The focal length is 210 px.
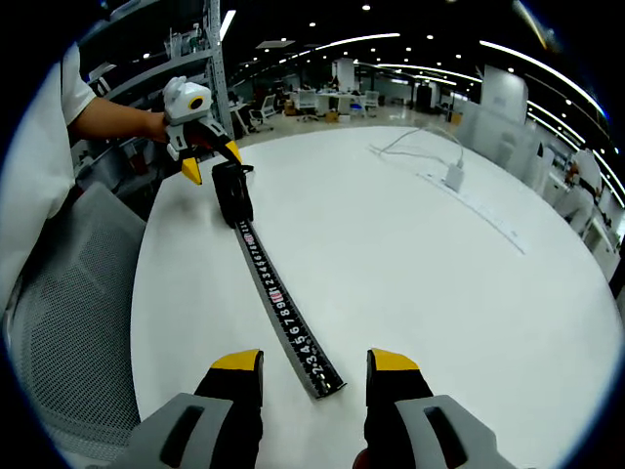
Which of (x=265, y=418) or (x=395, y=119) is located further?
(x=395, y=119)

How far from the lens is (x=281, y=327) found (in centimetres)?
17.7

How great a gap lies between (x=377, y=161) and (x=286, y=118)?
462.8 cm

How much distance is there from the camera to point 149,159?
0.882 m

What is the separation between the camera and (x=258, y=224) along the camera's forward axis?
28.3cm

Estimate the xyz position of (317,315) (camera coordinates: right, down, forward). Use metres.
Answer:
(0.003, 0.063, 0.188)

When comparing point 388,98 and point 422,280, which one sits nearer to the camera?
point 422,280

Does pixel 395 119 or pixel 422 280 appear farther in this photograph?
pixel 395 119

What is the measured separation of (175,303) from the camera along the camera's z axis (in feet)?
0.637

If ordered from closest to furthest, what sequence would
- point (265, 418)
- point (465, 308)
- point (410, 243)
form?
1. point (265, 418)
2. point (465, 308)
3. point (410, 243)

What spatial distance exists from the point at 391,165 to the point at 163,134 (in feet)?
1.548

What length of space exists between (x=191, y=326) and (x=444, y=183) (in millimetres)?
501

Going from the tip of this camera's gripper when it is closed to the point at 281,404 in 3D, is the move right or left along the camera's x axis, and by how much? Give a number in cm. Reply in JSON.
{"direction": "left", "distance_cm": 3.1}

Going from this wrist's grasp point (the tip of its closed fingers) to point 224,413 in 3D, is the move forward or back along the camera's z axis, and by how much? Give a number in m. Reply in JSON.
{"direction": "back", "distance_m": 0.076}

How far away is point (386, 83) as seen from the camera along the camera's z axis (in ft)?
12.799

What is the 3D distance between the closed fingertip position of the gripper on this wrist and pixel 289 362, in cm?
5.4

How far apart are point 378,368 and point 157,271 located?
0.954 ft

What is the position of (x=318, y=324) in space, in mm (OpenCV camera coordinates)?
(3, 70, 181)

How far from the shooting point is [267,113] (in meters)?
3.884

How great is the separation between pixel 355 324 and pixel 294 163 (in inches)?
14.34

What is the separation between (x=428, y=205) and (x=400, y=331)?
0.757 ft

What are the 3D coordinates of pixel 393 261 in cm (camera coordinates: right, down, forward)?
(9.1, 1.6, 23.0)

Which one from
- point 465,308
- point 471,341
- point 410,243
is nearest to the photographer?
point 471,341

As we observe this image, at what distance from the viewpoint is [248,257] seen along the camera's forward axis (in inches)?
9.37

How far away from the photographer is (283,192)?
1.113 ft

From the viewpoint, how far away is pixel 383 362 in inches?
3.28

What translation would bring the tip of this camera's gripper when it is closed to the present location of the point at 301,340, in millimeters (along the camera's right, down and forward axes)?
(-16, 16, 36)
